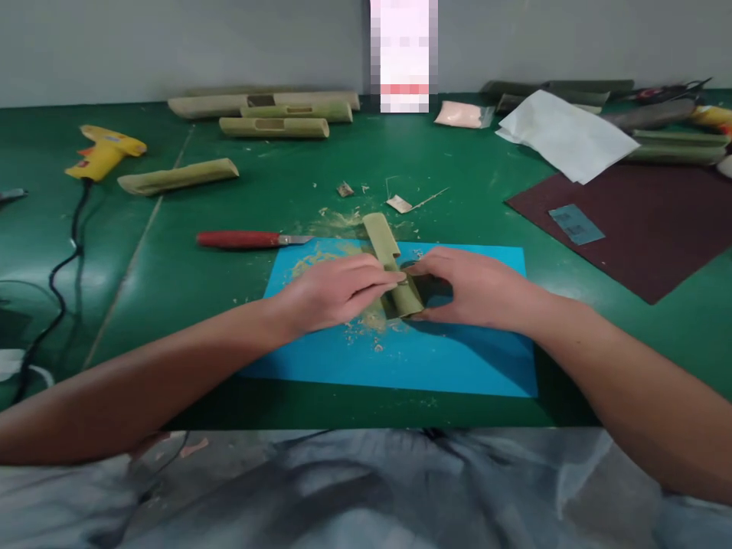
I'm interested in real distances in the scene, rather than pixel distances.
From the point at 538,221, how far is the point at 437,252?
166 mm

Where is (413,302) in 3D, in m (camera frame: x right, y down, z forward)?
(0.049, 0.038, 0.240)

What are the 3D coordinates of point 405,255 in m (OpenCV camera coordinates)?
(0.050, -0.031, 0.292)

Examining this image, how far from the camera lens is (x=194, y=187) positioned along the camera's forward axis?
0.385 m

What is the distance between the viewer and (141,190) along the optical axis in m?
0.366

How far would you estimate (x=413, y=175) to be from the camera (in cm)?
33.3

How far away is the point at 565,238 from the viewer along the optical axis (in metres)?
0.267

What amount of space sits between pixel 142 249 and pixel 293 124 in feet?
0.989

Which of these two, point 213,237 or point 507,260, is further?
point 213,237

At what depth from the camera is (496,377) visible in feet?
0.743

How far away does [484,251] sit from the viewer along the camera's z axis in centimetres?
27.2

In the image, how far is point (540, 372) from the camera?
8.78 inches

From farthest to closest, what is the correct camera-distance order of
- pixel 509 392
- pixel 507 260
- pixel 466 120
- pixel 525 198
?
1. pixel 466 120
2. pixel 525 198
3. pixel 507 260
4. pixel 509 392

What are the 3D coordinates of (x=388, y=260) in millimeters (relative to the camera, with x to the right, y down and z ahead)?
(26, -21, 263)

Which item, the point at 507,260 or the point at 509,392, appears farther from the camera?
the point at 507,260

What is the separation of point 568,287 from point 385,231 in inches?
8.96

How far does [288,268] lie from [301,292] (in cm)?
11.0

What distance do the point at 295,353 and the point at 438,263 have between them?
0.191 m

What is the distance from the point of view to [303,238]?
0.311m

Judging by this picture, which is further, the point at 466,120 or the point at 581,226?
the point at 466,120

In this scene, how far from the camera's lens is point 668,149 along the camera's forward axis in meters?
0.279

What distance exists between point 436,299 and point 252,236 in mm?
237

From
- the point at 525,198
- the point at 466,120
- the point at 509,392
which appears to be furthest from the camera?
the point at 466,120
